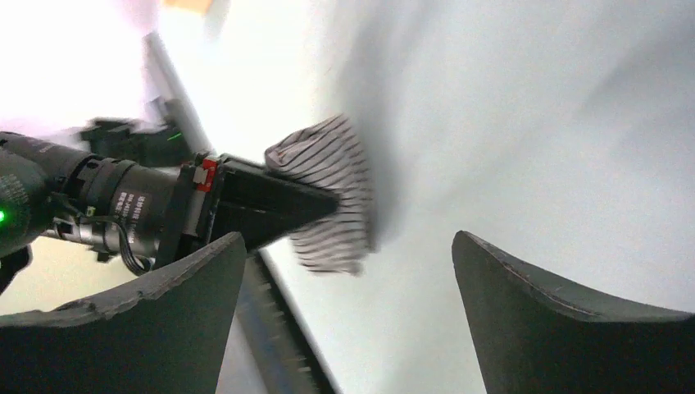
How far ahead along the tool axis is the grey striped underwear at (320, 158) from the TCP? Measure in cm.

8.9 centimetres from the fingertips.

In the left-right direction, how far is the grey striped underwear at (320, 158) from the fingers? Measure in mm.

From here, 20 millimetres left.

